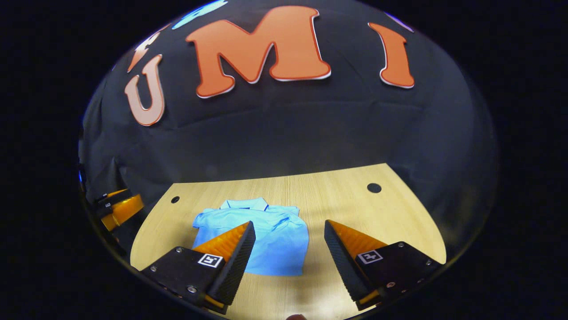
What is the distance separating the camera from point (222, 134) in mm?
407

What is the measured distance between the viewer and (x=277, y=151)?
45.8 cm

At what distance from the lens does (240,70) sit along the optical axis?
0.269 m

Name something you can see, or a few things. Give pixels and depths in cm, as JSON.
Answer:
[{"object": "wooden table", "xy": [337, 195], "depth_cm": 40.8}, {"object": "light blue polo shirt", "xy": [266, 233], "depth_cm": 31.8}]

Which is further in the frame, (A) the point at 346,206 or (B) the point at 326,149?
(B) the point at 326,149

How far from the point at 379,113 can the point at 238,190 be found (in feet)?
1.877

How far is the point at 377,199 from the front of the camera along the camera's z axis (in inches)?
13.87

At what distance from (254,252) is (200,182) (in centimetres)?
48.2

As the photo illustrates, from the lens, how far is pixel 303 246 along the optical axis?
0.276 m

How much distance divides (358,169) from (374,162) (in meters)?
0.077

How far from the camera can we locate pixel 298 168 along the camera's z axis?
51.5cm

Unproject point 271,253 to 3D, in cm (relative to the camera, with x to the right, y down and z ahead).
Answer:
(-3.0, 22.7, 25.8)

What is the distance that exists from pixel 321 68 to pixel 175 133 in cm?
51.8

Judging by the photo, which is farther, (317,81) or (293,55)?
(317,81)

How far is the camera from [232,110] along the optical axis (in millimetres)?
353

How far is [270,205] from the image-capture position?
42.3cm

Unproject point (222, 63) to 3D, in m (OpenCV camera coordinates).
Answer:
(-0.158, -0.290, 0.249)

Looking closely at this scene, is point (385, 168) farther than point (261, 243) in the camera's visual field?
Yes
